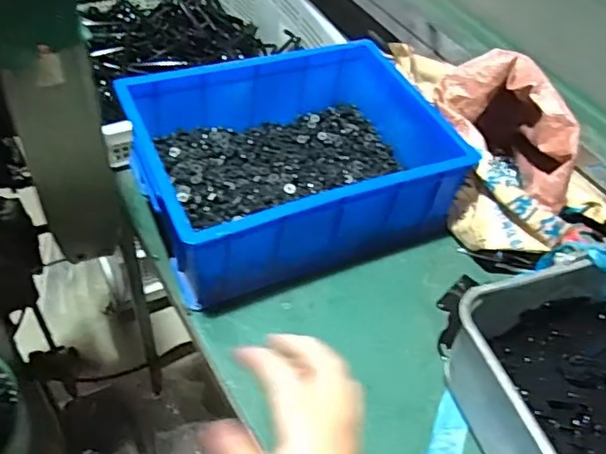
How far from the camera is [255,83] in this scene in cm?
84.0

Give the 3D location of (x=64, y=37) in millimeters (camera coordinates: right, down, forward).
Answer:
(-211, -167, 511)

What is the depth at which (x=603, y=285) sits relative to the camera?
70.7cm

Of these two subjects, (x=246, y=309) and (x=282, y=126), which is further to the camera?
(x=282, y=126)

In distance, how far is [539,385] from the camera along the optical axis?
645 millimetres

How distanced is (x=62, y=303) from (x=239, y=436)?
4.028 feet

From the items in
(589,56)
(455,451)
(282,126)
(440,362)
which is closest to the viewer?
(455,451)

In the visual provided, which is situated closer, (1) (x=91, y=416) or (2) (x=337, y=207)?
(2) (x=337, y=207)

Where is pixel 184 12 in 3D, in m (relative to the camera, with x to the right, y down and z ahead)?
(-0.334, -0.602, 1.626)

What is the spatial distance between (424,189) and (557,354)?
253 mm

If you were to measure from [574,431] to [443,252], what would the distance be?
0.28 metres

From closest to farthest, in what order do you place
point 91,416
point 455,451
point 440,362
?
1. point 455,451
2. point 440,362
3. point 91,416

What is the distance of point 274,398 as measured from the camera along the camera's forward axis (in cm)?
35.1

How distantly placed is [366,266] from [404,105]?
0.24 metres

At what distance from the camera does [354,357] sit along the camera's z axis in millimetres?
697

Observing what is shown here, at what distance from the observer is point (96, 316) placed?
4.766 ft

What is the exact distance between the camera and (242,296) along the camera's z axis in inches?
28.86

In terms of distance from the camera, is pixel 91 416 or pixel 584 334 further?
pixel 91 416

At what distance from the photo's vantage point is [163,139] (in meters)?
0.84

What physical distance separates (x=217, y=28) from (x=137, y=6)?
284 millimetres

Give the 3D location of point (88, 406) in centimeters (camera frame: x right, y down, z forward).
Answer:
(-44.3, 37.1, 119.6)

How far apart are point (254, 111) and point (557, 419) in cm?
58.1

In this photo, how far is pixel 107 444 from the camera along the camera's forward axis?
1.20 metres
